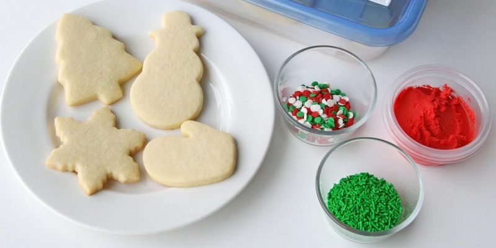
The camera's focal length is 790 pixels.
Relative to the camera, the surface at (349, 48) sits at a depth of 28 in.
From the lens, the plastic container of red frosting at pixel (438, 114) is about 26 in away.
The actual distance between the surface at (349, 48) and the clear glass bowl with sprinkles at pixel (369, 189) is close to 5 in.
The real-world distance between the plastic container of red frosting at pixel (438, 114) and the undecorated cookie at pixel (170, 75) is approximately 9 in.
